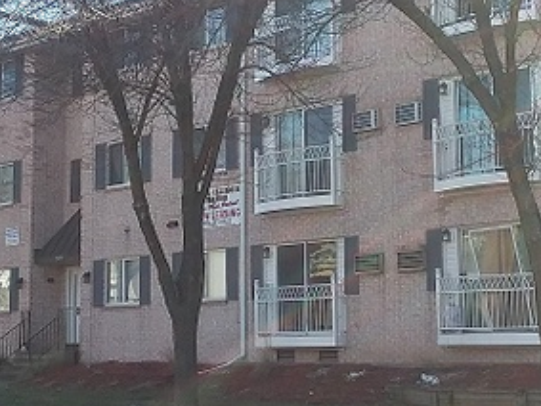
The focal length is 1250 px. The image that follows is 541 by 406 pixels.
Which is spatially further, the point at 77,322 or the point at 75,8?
the point at 77,322

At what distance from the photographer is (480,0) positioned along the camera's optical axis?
1558cm

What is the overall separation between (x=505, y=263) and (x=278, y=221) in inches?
217

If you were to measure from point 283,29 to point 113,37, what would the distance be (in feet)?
9.38

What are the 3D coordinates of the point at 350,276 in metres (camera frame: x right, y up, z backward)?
(1.61, -1.49, -25.64)

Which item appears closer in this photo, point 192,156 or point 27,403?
point 192,156

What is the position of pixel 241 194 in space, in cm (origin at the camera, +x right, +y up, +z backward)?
(-64, 19, -2779)

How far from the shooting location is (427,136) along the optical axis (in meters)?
24.4

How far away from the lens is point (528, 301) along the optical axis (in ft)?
73.9

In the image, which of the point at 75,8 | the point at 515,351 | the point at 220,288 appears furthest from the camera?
the point at 220,288

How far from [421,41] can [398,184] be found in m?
2.83

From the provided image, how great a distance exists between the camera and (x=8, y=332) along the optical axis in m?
33.2

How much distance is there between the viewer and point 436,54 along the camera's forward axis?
24150 millimetres

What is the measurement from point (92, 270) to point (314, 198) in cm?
769

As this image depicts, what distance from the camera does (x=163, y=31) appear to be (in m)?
17.6

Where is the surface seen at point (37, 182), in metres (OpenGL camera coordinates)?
(-6.33, 0.54, -33.66)

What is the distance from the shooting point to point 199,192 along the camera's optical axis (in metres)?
20.3

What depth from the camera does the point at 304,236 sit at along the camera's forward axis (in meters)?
26.5

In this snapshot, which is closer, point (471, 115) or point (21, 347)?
point (471, 115)

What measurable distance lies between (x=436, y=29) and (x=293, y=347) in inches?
451

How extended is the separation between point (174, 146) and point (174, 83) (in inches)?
400

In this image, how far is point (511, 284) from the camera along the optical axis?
893 inches

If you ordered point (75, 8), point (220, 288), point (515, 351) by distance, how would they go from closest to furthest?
1. point (75, 8)
2. point (515, 351)
3. point (220, 288)
